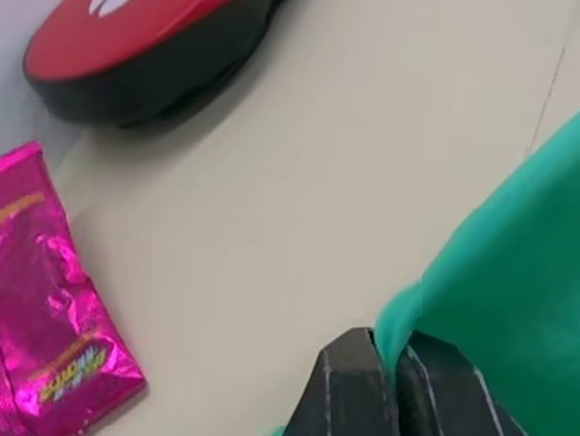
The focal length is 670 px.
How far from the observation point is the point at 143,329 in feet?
1.260

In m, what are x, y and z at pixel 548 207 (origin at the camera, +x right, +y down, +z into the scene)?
(0.035, -0.001, 0.090)

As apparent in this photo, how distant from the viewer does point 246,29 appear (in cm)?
47.9

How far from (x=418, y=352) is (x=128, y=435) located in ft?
0.931

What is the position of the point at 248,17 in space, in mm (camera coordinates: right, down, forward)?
(-29, -136, 475)

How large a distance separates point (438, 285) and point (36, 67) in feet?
1.538

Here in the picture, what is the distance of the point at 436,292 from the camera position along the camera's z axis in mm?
83

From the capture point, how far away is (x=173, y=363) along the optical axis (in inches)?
13.68

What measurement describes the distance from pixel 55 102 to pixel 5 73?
0.103m

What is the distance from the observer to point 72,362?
0.358 m

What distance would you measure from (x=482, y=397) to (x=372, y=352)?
14 millimetres

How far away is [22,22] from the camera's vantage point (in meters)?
0.567

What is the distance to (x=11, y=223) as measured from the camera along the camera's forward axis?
0.420 metres

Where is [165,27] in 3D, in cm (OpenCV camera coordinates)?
(-8.0, -12.0, 44.2)

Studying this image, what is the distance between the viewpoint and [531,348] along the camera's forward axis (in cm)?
9.8

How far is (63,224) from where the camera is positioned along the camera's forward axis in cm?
41.2

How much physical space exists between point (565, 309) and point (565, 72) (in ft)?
0.857
